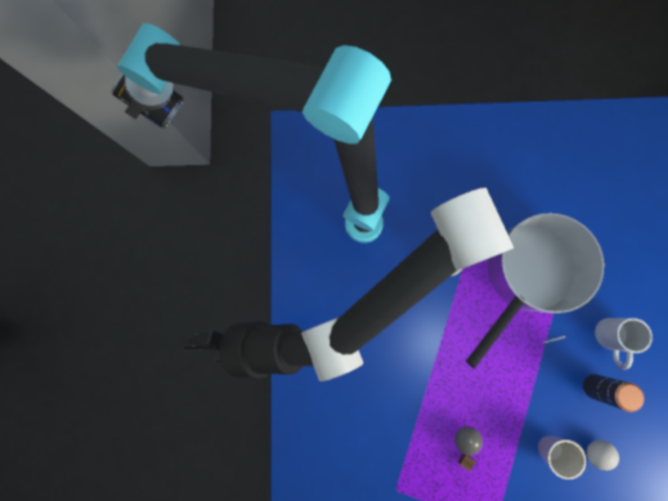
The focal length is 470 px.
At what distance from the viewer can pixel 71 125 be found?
182.1cm

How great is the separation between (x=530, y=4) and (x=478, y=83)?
0.393 meters

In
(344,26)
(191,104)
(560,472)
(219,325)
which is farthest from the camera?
(344,26)

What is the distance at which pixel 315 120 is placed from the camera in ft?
1.550

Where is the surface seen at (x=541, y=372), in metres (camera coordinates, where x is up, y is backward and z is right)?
(-0.265, -1.021, 0.449)

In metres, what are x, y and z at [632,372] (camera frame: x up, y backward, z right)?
(-0.263, -1.013, 0.643)

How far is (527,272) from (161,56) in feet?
2.774

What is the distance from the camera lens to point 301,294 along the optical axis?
106.3 centimetres

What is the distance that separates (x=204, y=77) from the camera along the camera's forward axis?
0.565 metres

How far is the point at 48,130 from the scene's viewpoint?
1.822 metres

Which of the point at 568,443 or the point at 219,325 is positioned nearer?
the point at 568,443

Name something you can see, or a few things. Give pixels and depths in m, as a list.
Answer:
- mug (628, 335): 1.011 m
- cup (563, 456): 0.984 m
- ball (603, 455): 0.944 m
- pot (543, 272): 1.044 m

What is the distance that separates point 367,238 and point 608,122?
63.1 cm

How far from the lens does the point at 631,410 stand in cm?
87.7

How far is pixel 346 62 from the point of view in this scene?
44.2 cm

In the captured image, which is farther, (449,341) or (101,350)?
(101,350)

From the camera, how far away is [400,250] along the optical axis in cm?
106.7

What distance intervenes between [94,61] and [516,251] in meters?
1.039
